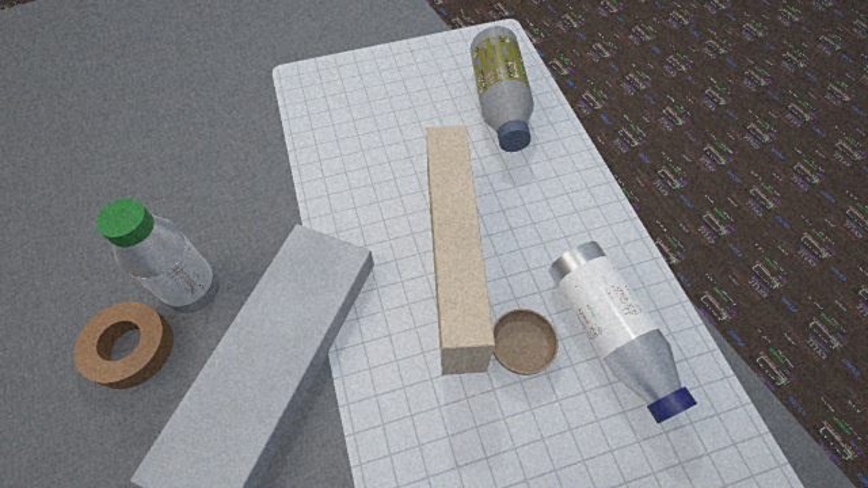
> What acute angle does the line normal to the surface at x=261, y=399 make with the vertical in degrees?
0
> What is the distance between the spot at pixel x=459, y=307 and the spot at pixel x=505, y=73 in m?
0.25
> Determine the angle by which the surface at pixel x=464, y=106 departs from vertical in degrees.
90
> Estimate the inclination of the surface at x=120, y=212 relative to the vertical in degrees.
90
